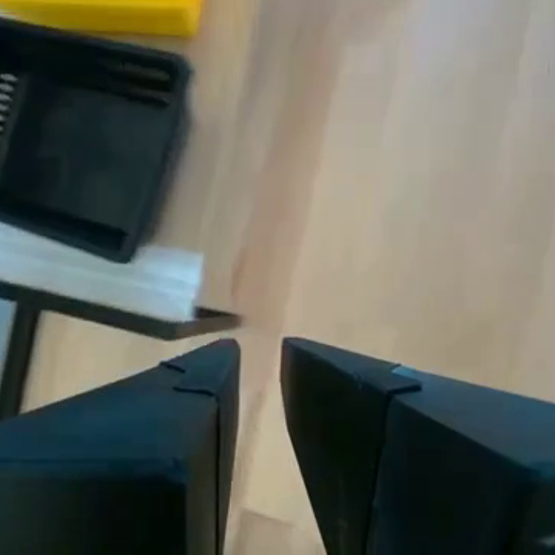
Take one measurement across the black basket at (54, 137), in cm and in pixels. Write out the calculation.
True size: about 11.5 cm
Opposite edges: (26, 229), (83, 37)
Size in pixels = sqrt((83 - 26)^2 + (229 - 37)^2) = 200 px
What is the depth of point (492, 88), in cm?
41.4
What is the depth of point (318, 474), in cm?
8.0
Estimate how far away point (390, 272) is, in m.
0.43
